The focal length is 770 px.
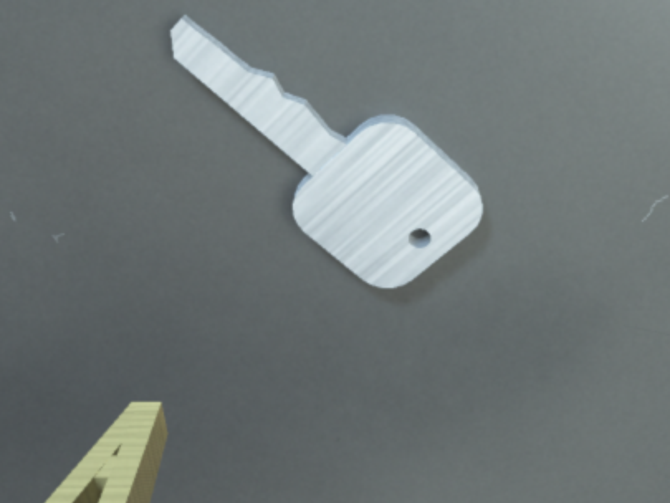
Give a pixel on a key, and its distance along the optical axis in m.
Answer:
(348, 174), 0.127 m

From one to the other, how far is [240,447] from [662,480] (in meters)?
0.091

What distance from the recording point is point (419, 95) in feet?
0.400

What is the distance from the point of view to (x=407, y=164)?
12.5 cm

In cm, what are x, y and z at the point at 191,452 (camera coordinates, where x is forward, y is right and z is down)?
(16.9, -3.1, 4.3)

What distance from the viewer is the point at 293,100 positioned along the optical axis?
0.398 feet

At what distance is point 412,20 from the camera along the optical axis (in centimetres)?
11.5

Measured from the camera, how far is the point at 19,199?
5.40 inches

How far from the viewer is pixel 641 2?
0.366 feet

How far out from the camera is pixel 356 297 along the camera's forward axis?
0.474 ft

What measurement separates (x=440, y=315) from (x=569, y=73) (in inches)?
2.03

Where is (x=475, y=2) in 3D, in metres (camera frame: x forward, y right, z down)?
(0.113, 0.021, -0.038)

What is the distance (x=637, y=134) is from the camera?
0.123 metres
